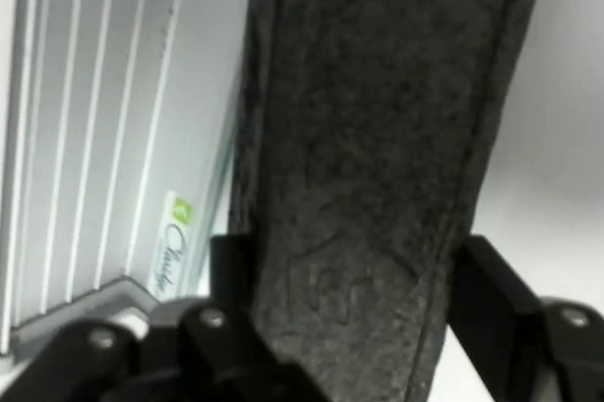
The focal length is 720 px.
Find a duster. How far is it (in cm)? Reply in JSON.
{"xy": [376, 141], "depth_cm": 14.2}
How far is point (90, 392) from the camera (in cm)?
10.5
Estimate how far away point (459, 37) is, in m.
0.134
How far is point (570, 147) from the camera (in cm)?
17.6
